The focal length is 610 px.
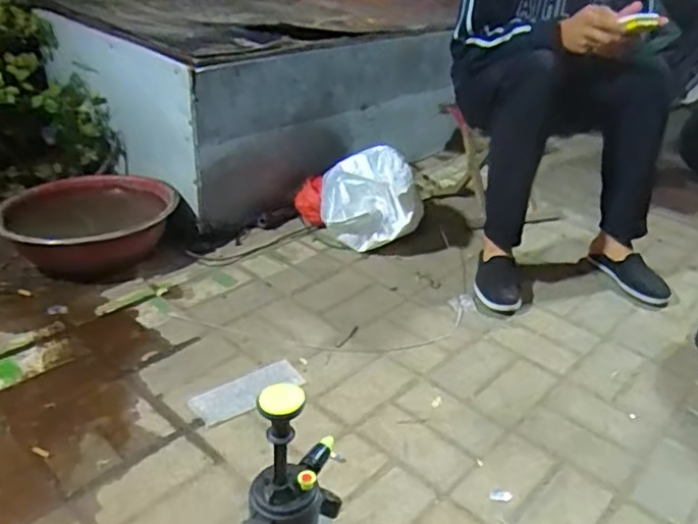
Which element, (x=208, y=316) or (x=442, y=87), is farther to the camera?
(x=442, y=87)

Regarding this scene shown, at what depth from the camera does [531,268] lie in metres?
1.490

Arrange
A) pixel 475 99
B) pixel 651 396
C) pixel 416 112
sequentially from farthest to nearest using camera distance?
pixel 416 112
pixel 475 99
pixel 651 396

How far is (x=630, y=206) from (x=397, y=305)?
61.6cm

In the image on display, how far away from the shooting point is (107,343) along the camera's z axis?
4.047 ft

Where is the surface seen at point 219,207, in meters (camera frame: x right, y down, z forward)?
(-0.326, -0.138, 1.571)

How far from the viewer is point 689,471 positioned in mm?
981

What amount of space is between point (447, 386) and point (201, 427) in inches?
17.57

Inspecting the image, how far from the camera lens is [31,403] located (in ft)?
3.544

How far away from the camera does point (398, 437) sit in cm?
102.5

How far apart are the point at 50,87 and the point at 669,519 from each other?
170.2 cm

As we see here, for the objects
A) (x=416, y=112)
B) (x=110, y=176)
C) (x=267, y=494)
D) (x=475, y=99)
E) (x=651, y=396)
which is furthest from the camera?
(x=416, y=112)

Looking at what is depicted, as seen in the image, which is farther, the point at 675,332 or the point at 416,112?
the point at 416,112

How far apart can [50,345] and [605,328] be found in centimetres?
116.1

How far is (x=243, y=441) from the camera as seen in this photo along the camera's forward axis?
1.020 metres

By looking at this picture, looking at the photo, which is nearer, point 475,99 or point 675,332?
point 675,332

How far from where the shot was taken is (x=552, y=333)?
130.0 cm

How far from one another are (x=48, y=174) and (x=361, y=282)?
0.897 meters

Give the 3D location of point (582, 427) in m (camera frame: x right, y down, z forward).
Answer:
(0.414, 0.294, 1.065)

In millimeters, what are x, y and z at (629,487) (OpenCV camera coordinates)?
(444, 357, 946)

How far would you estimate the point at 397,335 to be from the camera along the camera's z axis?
1.260 m

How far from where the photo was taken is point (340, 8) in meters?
2.093

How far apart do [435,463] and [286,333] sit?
432 mm
